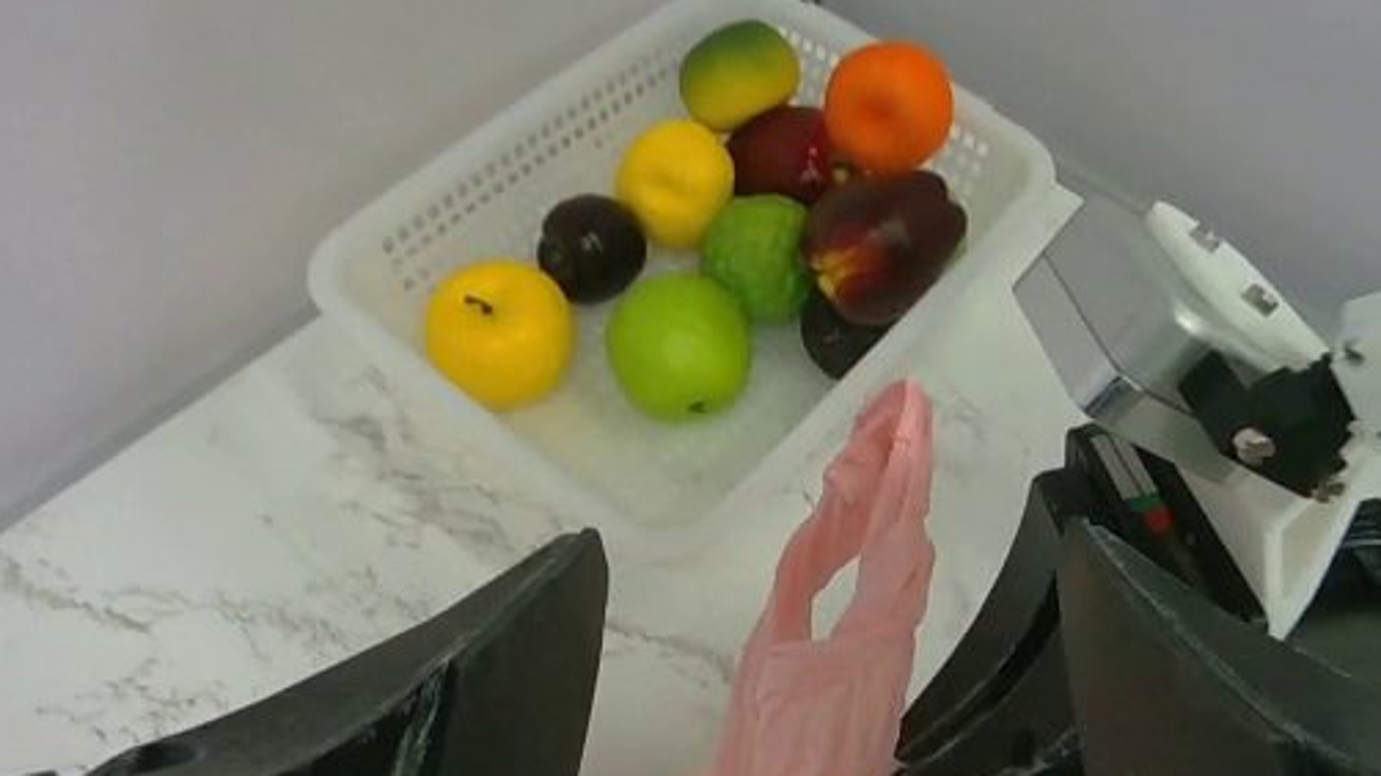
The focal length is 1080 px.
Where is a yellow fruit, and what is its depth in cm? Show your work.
Position in the image: (672, 180)
Opposite edges: (642, 225), (710, 132)
Apparent span = sqrt((710 - 642)^2 + (225 - 132)^2) = 115 px
Physical span: about 7.0 cm
Depth = focal length * physical span / apparent span = 1080 * 7.0 / 115 = 65.7 cm
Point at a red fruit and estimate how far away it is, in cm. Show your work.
Position in the image: (887, 232)
Opposite edges: (825, 292), (940, 177)
Apparent span = sqrt((940 - 825)^2 + (292 - 177)^2) = 163 px
Physical span: about 8.4 cm
Depth = focal length * physical span / apparent span = 1080 * 8.4 / 163 = 55.7 cm
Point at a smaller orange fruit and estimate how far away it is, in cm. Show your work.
Position in the image: (887, 108)
Opposite edges: (826, 107), (953, 107)
Apparent span = 953 - 826 = 127 px
Physical span: about 7.2 cm
Depth = focal length * physical span / apparent span = 1080 * 7.2 / 127 = 61.2 cm
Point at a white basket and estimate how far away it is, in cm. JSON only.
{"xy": [636, 480], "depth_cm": 60.3}
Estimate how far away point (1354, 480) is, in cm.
17.1
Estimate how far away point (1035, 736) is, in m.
0.216
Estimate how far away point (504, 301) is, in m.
0.571
